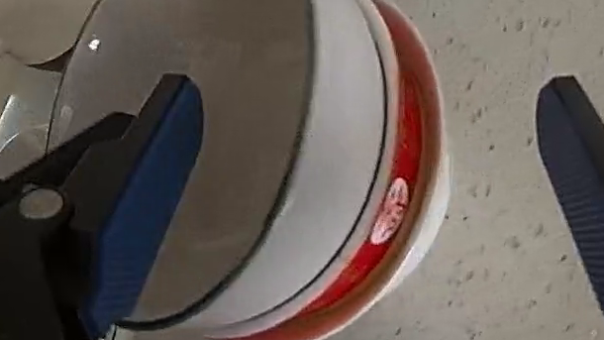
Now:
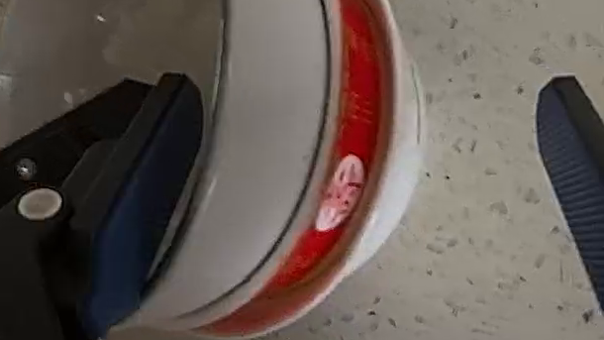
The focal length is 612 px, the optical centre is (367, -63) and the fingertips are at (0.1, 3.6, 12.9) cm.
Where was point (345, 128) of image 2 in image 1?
[397, 158]
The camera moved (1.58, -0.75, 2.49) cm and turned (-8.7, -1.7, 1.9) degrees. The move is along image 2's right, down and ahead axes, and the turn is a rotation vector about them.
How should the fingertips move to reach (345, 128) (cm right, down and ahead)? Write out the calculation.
Same point in image 1: (397, 158)
Lens distortion: small
Without the rotation = (397, 158) rotated by (8.7, 1.7, -1.9) degrees = (419, 57)
Shift in x = 419 - 345 = 74 px
Pixels from centre = 419 - 367 = 52 px
Depth = (focal length · move right - pixels from centre · move ahead) / shift = (612 · 1.58 - 52 · 2.49) / 74 = (966.96 - 129.48) / 74 = 837.48 / 74 = 11.3 cm
Right of the camera ≈ -0.4 cm
Down from the camera ≈ 3.7 cm
Offset = (right, down, depth) - fingertips = (-0.4, 3.7, 11.3) - (0.1, 3.6, 12.9) = (-0.5, 0.1, -1.6) cm
Between the fingers? yes
